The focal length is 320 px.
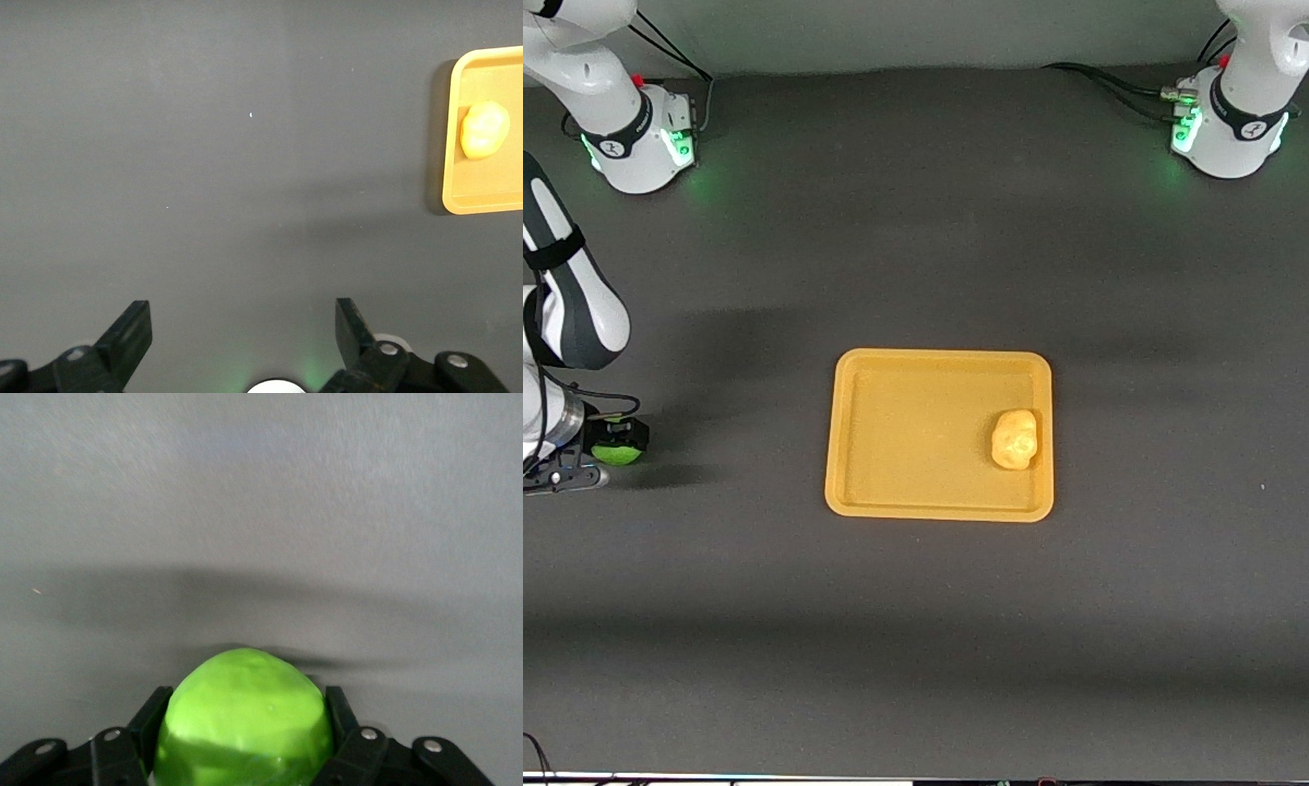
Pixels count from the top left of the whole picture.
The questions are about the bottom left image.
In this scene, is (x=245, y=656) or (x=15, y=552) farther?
(x=15, y=552)

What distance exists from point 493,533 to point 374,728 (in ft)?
0.370

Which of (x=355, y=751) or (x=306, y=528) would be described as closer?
(x=355, y=751)

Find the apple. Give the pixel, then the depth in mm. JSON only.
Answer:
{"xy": [244, 721], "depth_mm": 109}

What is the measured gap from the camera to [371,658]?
16.5 cm

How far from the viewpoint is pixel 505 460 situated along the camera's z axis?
0.146 m

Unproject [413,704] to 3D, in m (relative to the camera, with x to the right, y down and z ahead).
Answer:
(0.081, 0.061, 0.169)

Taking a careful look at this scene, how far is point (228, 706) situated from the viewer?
0.113 meters

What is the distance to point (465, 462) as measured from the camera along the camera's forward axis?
0.146 metres

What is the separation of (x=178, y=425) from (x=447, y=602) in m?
0.157

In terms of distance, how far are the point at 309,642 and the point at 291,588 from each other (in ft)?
0.100

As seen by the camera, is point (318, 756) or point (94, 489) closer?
point (318, 756)

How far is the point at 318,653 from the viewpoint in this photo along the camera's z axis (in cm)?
16.5

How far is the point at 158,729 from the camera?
0.447ft

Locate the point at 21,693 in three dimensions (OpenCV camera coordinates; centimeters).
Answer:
(-13.5, 5.7, 17.5)

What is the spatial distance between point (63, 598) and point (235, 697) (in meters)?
0.112

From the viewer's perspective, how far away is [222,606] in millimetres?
162

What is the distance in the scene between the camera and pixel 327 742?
0.117 m
